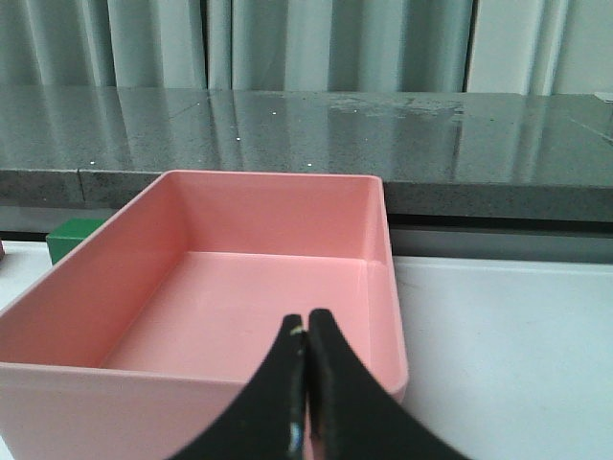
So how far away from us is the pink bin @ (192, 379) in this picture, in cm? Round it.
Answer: Maybe 23 cm.
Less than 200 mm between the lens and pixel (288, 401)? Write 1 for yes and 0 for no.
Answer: 1
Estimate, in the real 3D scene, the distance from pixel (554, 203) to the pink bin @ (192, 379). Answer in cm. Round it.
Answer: They're about 44 cm apart.
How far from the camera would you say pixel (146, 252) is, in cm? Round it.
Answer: 46 cm or so.
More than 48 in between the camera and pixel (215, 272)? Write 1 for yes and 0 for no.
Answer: 0
